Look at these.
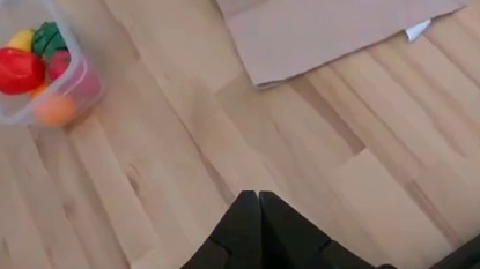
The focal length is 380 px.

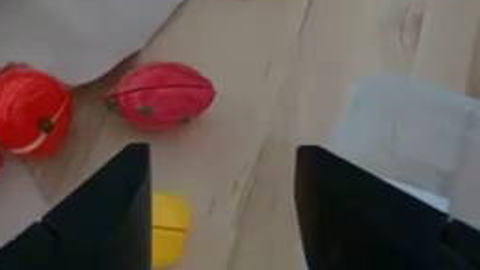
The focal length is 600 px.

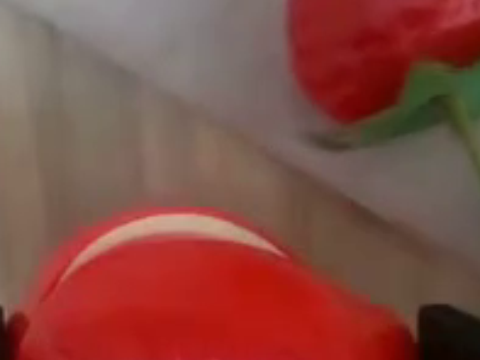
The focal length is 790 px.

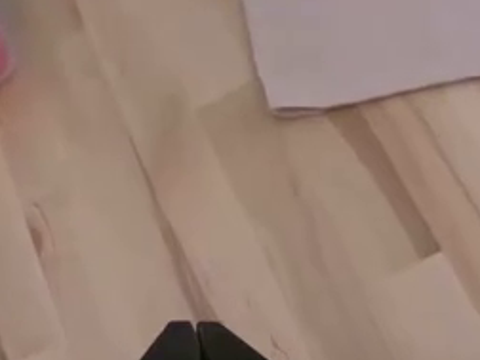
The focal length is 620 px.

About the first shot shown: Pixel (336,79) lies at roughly 15.8 inches from the camera.
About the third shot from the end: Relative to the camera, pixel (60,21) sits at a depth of 17.4 inches.
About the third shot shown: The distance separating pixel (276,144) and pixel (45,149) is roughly 1.5 inches.
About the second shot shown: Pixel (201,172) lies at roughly 16.9 inches from the camera.
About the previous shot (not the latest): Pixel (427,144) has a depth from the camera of 5.0 inches.
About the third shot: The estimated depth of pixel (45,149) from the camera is 5.0 inches.
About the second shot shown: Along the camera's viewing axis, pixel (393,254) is 2.9 inches out.
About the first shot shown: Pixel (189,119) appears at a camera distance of 17.1 inches.
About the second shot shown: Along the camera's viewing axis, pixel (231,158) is 17.2 inches out.
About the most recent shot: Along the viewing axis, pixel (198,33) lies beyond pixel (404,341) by 3.0 inches.
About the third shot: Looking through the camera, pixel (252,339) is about 3.4 inches away.
